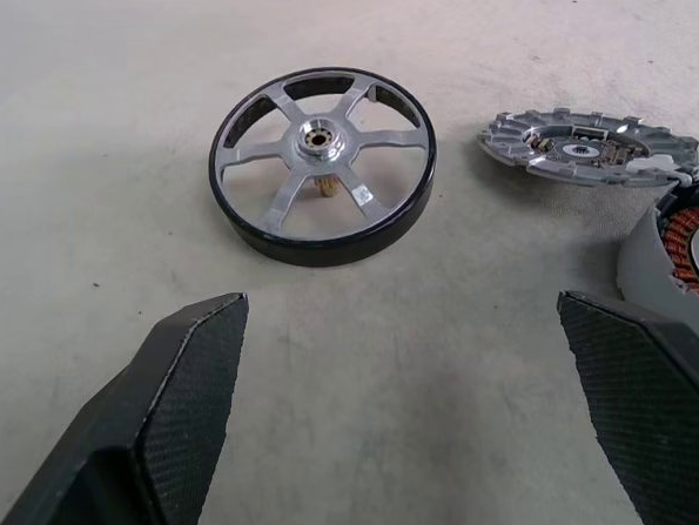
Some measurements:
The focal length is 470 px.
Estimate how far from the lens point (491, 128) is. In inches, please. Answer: Its depth is about 7.3 in.
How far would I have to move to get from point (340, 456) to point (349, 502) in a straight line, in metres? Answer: Around 0.011 m.
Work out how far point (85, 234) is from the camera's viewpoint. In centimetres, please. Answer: It's roughly 15.9 cm from the lens.
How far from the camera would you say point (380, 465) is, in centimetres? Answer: Estimated at 11.7 cm.
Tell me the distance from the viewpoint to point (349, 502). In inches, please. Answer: The depth is 4.4 in.
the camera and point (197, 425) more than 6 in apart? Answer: No.
